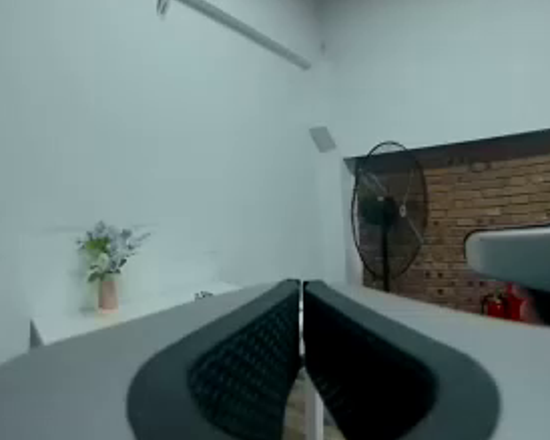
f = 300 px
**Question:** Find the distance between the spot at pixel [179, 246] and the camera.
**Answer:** 1328 mm.

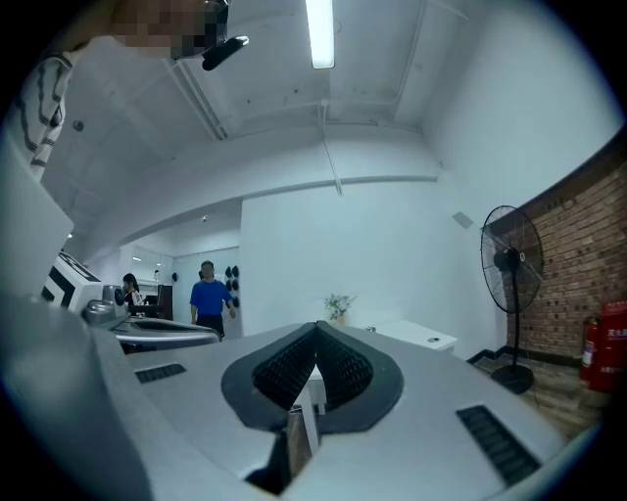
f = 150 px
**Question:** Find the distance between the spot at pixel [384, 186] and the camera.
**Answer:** 1398 mm.

